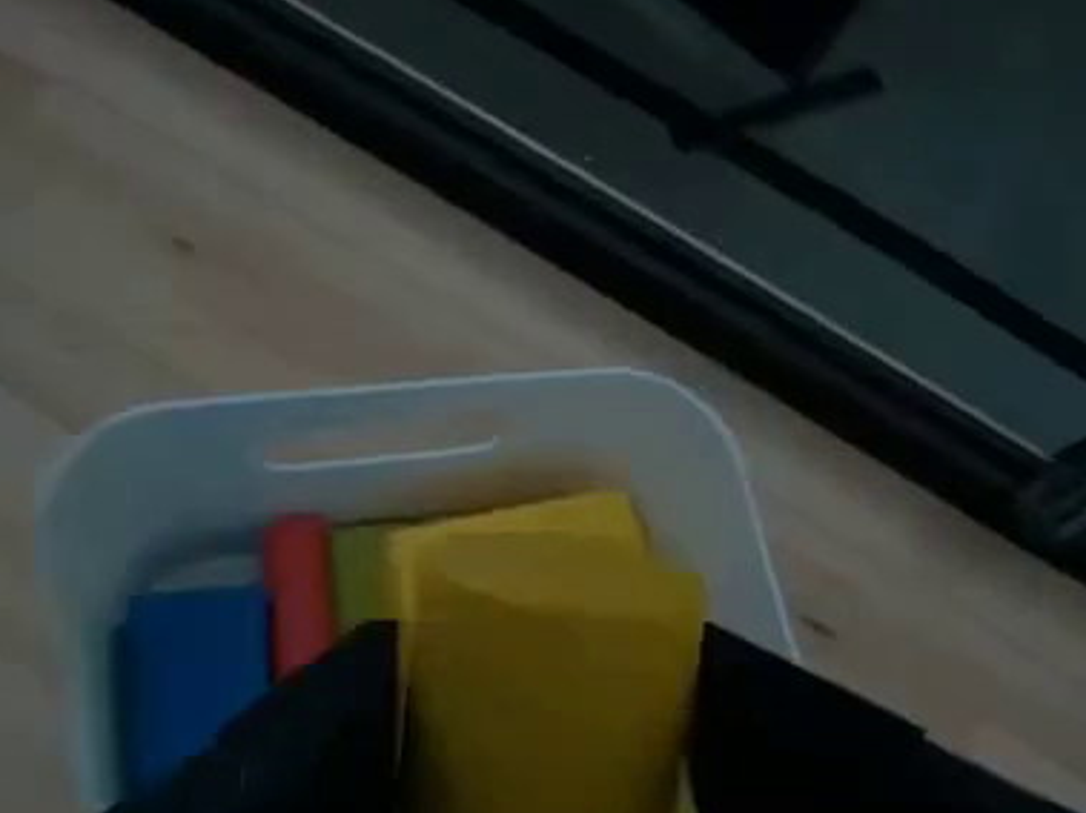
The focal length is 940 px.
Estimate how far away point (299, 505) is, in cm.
22.1
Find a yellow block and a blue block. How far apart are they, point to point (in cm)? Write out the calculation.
Yellow block: pixel (551, 634), depth ≈ 8.2 cm
Blue block: pixel (196, 631), depth ≈ 21.3 cm
Gap across the image ≈ 7.0 cm
Depth gap = 21.3 - 8.2 = 13.1 cm
Distance = sqrt(gap across the image^2 + depth gap^2) = sqrt(7.0^2 + 13.1^2) = 14.9 cm
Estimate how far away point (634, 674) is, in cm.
8.4
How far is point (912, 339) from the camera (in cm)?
148.6
